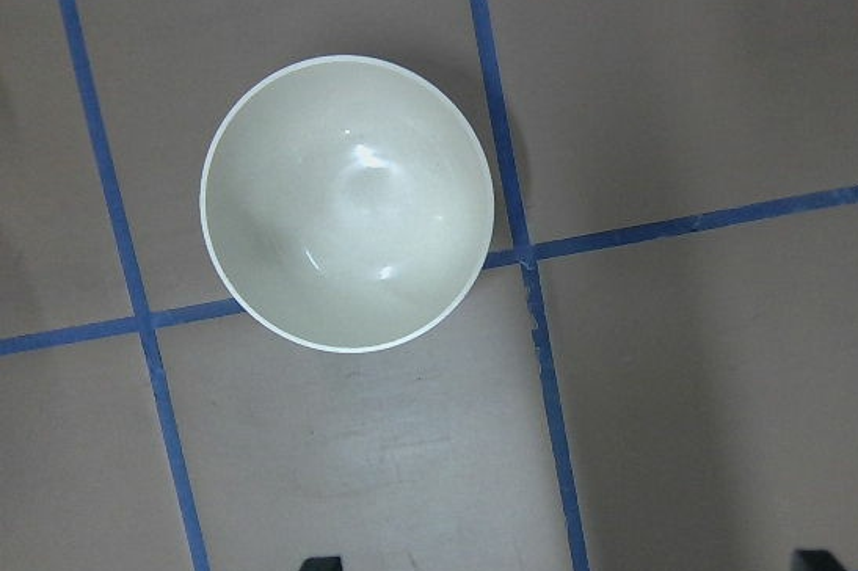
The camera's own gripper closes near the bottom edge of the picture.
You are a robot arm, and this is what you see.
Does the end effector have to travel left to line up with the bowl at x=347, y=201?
Yes

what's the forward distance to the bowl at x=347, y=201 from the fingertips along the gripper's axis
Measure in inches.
About 11.4 inches

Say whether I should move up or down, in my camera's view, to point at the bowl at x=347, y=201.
Up

